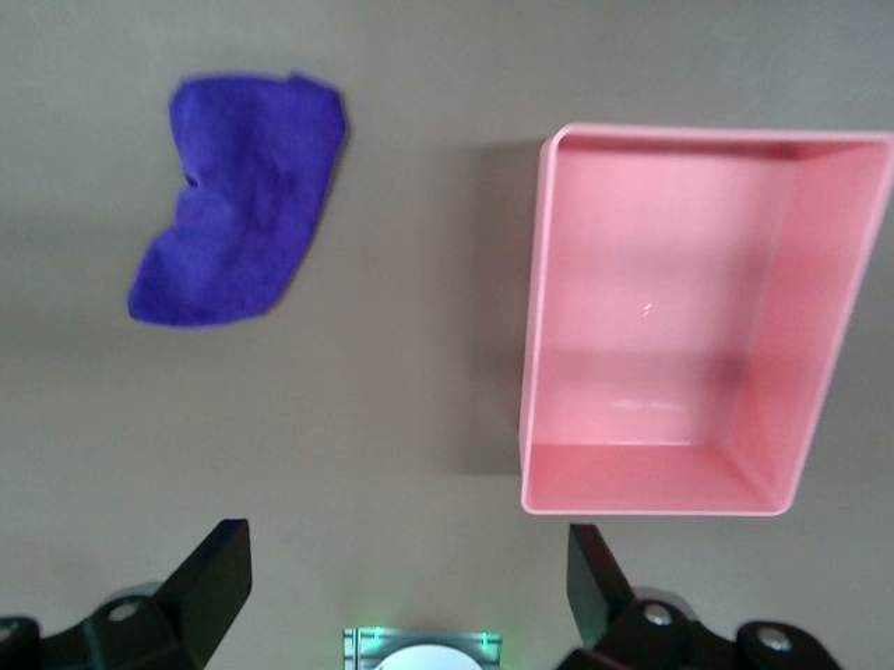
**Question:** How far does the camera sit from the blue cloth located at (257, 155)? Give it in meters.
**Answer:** 0.439m.

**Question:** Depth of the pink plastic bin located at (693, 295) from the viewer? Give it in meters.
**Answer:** 0.503m.

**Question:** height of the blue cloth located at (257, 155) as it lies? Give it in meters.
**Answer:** 0.044m.

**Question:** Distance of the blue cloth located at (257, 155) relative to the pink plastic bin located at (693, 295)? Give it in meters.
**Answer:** 0.405m.

